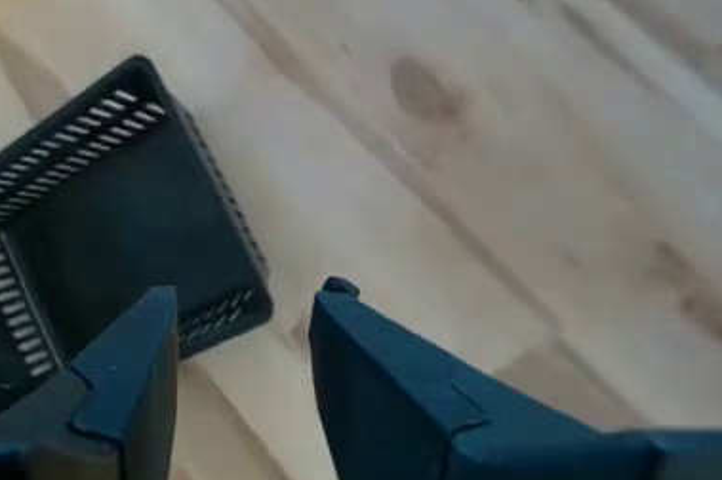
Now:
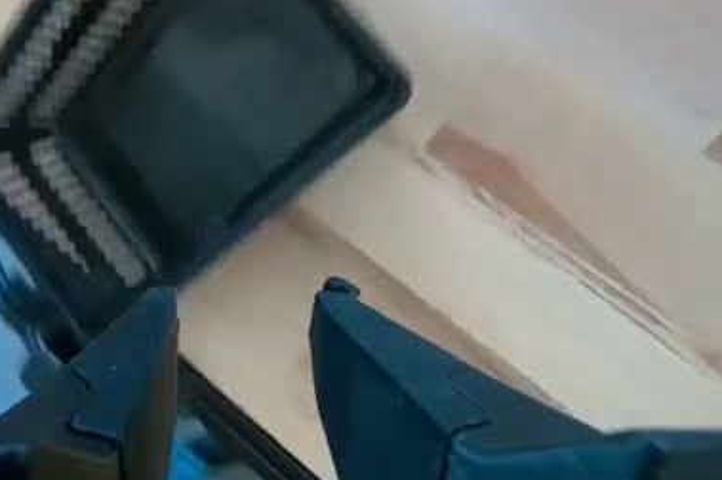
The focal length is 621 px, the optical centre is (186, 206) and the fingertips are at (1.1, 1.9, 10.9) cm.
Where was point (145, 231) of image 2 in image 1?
[58, 336]
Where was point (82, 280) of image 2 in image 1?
out of view
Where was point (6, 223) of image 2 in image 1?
out of view
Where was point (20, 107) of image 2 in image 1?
out of view
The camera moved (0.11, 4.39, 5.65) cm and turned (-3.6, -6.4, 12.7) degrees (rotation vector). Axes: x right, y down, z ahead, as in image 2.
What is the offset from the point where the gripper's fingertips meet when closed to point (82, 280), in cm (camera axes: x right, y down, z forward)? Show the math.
In image 1: out of view, so can't triangulate
Depth by eye ~ 26.7 cm
Right of the camera = (x - centre x) * depth / focal length = (82 - 186) * 26.7 / 621 = -4.5 cm
Down from the camera = (y - centre y) * depth / focal length = (280 - 206) * 26.7 / 621 = 3.2 cm
From the fingertips = (right, down, depth) - fingertips = (-4.5, 3.2, 26.7) - (1.1, 1.9, 10.9) = (-5.6, 1.3, 15.8) cm
Would the fingertips close on that exact spot? no
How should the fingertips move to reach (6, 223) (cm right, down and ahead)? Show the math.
In image 1: out of view, so can't triangulate
Depth by eye ~ 26.0 cm
Right of the camera = (x - centre x) * depth / focal length = (6 - 186) * 26.0 / 621 = -7.5 cm
Down from the camera = (y - centre y) * depth / focal length = (223 - 206) * 26.0 / 621 = 0.7 cm
From the fingertips = (right, down, depth) - fingertips = (-7.5, 0.7, 26.0) - (1.1, 1.9, 10.9) = (-8.6, -1.2, 15.1) cm
Would the fingertips close on that exact spot? no
